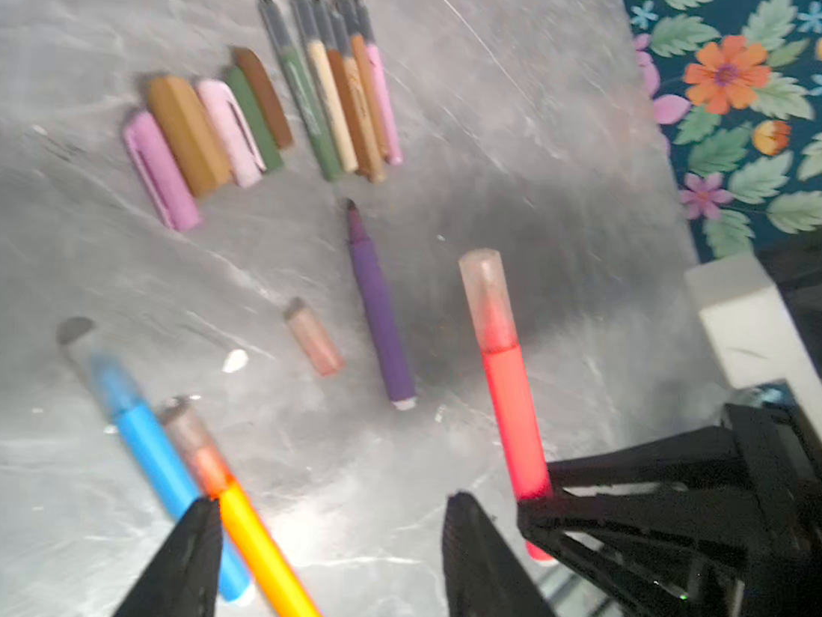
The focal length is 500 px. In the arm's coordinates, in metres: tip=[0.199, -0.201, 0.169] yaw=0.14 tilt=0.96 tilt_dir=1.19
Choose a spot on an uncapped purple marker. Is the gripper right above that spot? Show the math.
Uncapped purple marker: at (379, 313)
Where the gripper would land: (116, 470)
Error right in the picture ≈ 0.138 m
Error up in the picture ≈ 0.075 m
Picture right, in the arm's axes = (cos(yaw), sin(yaw)) = (cos(0.14), sin(0.14)) = (0.990, 0.140)
Picture up, in the arm's axes = (-sin(yaw), cos(yaw)) = (-0.140, 0.990)
Move = error right × picture right + error up × picture up = 0.138 × (0.990, 0.140) + 0.075 × (-0.140, 0.990) = (0.126, 0.094) m
New position = tip + move = (0.199, -0.201) + (0.126, 0.094) = (0.325, -0.107) m
Length of the move = √(0.126² + 0.094²) = 0.157 m
Lined up (within 0.02 m)? 0.157 ≥ 0.02, so no
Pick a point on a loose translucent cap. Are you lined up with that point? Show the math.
Loose translucent cap: at (316, 336)
Where the gripper would land: (116, 470)
Error right in the picture ≈ 0.092 m
Error up in the picture ≈ 0.060 m
Picture right, in the arm's axes = (cos(yaw), sin(yaw)) = (cos(0.14), sin(0.14)) = (0.990, 0.140)
Picture up, in the arm's axes = (-sin(yaw), cos(yaw)) = (-0.140, 0.990)
Move = error right × picture right + error up × picture up = 0.092 × (0.990, 0.140) + 0.060 × (-0.140, 0.990) = (0.083, 0.072) m
New position = tip + move = (0.199, -0.201) + (0.083, 0.072) = (0.282, -0.129) m
Length of the move = √(0.083² + 0.072²) = 0.110 m
Lined up (within 0.02 m)? 0.110 ≥ 0.02, so no
